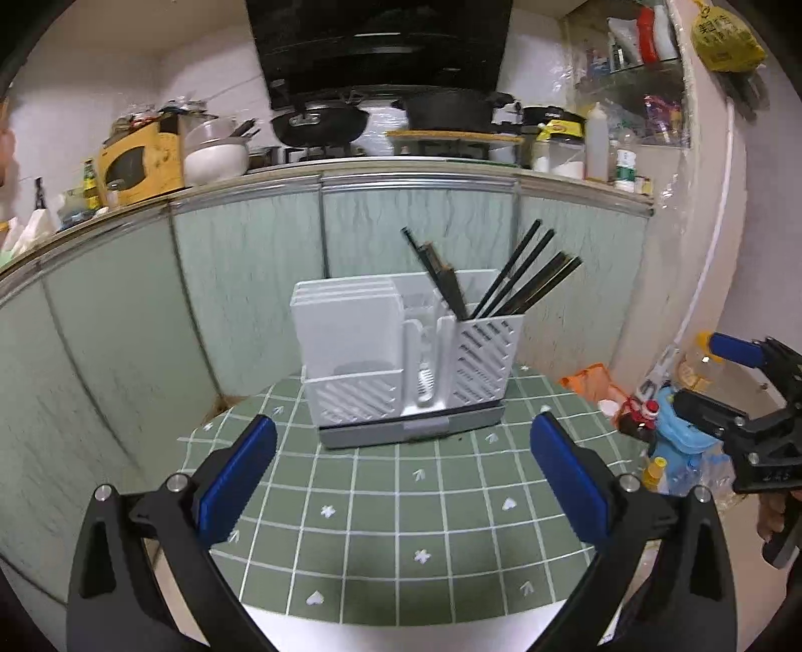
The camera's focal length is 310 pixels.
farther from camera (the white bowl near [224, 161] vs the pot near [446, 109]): The pot
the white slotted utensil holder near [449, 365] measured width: 6.5 in
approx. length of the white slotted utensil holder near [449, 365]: 9.3 in
